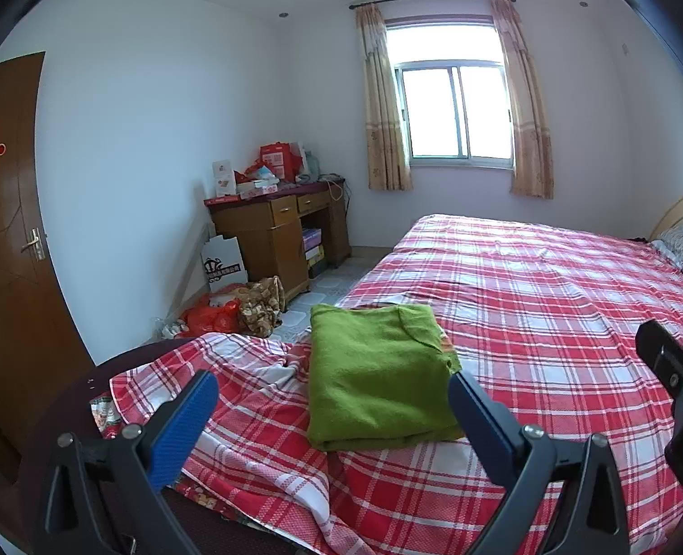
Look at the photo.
From the camera, how far is the folded green garment at [375, 374]? In cm, please.
32 centimeters
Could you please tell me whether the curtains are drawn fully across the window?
No, they're open
how much deeper in the frame is the spot at [220, 219] than the checked bed at [542, 301]
In cm, please.
120 centimeters
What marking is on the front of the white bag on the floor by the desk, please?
A dark crown design
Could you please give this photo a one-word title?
Bedroom
Which is the closer of the two, the spot at [343, 150] or the spot at [264, 268]?
the spot at [264, 268]
